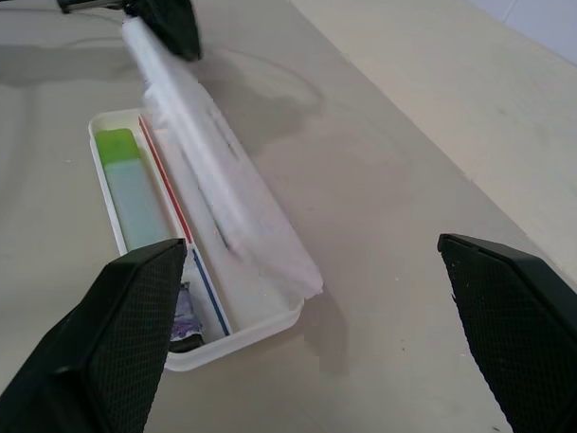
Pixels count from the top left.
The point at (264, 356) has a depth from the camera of 194 millimetres.
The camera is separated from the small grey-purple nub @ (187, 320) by 196 millimetres.
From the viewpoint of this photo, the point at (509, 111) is 415 millimetres away.
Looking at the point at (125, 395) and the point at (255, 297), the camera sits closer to the point at (125, 395).
